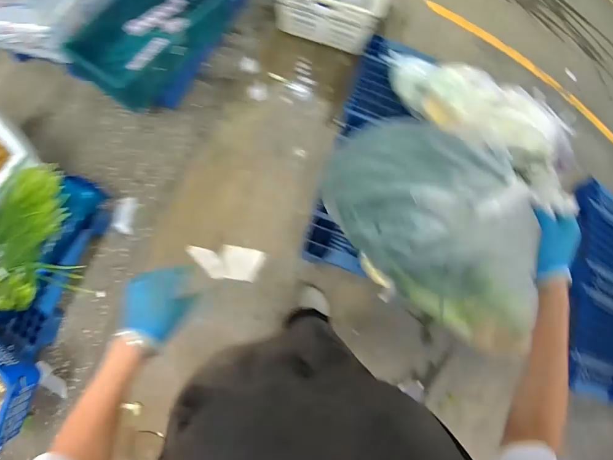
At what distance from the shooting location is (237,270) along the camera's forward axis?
4.815 feet

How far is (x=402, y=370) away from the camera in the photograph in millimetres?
1512

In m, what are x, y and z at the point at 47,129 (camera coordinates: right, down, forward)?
(-1.208, -0.516, 1.460)

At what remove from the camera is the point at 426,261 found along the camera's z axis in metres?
0.679

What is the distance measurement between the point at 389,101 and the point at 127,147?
45.39 inches

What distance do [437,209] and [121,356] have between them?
0.515 m

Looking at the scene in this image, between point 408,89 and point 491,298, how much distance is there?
105.6cm

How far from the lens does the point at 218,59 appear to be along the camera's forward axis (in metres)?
1.585

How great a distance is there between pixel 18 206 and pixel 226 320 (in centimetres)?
93.8

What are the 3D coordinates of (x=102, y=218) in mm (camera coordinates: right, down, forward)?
(-806, -54, 1355)

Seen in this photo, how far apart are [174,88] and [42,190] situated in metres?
0.669

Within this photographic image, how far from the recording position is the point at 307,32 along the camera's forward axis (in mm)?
1596

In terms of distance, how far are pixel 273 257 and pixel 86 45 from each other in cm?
122.5

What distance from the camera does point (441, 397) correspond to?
144.3 cm

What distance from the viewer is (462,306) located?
695 mm

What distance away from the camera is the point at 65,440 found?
318 mm

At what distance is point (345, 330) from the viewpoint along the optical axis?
1.556 metres

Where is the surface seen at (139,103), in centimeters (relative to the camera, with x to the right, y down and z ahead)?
(-68.3, -55.5, 143.6)
